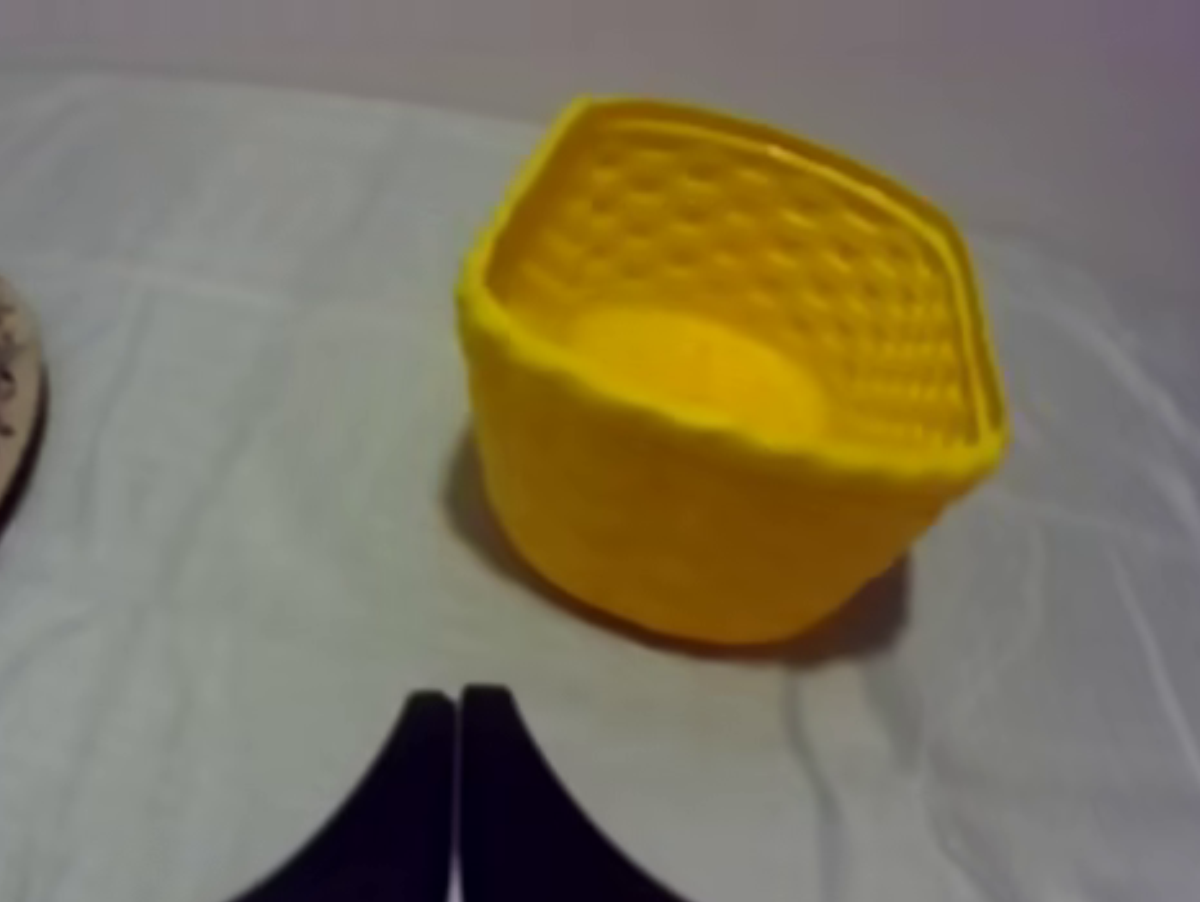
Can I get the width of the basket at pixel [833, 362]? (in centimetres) 16.0
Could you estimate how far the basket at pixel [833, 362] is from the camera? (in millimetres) 441
